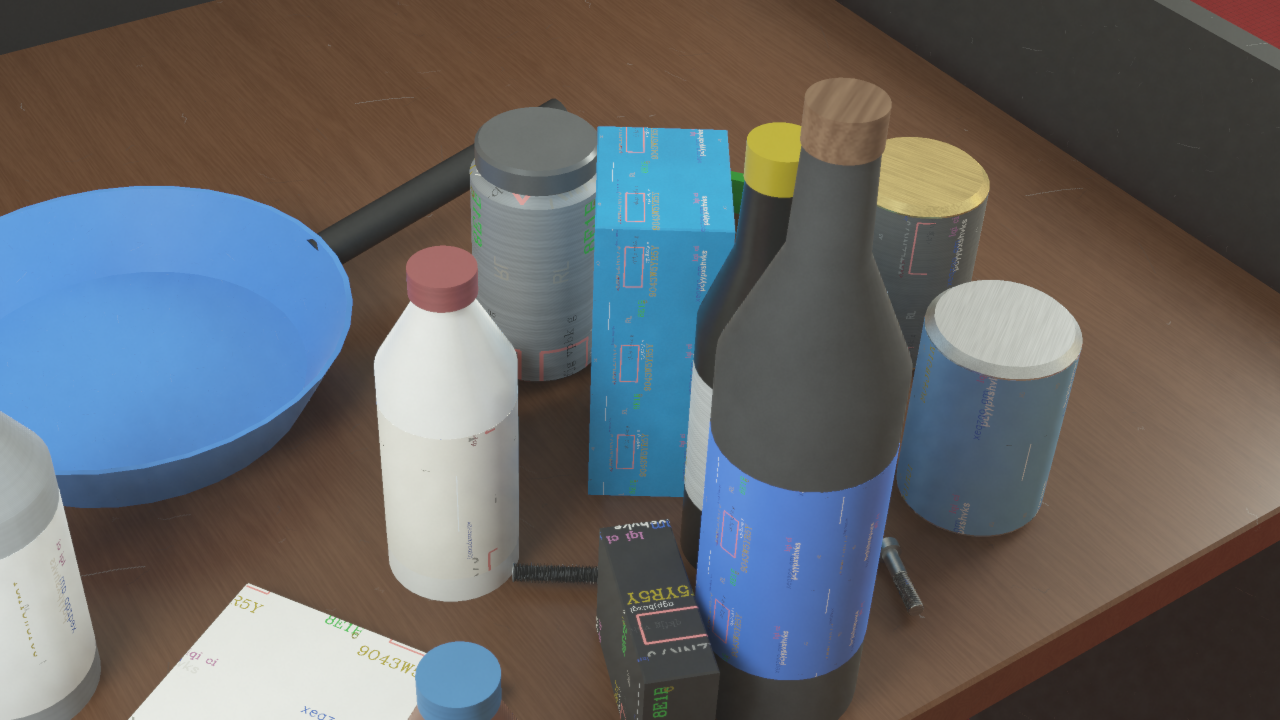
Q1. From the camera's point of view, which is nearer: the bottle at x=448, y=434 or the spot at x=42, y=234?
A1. the bottle at x=448, y=434

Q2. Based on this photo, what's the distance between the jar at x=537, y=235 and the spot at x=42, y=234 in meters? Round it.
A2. approx. 0.30 m

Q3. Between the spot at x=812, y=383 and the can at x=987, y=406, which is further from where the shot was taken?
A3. the can at x=987, y=406

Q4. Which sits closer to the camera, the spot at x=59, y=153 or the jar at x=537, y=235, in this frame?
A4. the jar at x=537, y=235

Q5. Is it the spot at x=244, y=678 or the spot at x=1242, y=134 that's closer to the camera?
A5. the spot at x=244, y=678

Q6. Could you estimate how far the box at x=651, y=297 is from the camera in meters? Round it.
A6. approx. 0.79 m

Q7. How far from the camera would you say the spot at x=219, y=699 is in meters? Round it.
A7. approx. 0.75 m

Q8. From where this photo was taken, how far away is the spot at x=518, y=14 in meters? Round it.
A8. approx. 1.25 m

